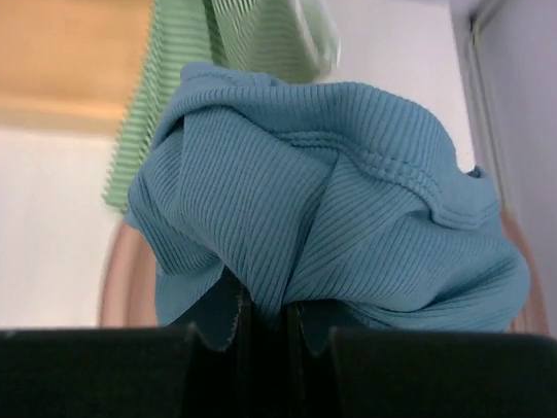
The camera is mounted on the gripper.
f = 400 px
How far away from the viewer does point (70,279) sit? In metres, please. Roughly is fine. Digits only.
0.45

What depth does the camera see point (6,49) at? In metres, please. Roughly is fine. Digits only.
0.53

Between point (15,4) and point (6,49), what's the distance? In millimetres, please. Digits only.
78

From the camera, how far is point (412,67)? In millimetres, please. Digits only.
628

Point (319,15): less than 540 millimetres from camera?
Yes

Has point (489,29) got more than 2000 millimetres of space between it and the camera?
No

